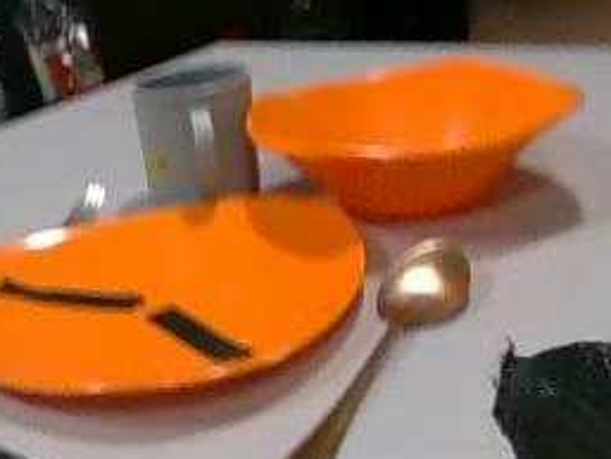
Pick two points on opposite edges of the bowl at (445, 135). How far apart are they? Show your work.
Physical span ≈ 14.3 cm
Edge pixels: (298, 166), (571, 110)
Span in pixels = sqrt((571 - 298)^2 + (166 - 110)^2) = 279 px
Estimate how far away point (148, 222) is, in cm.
57.7
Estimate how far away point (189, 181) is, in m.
0.588
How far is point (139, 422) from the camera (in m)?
0.401
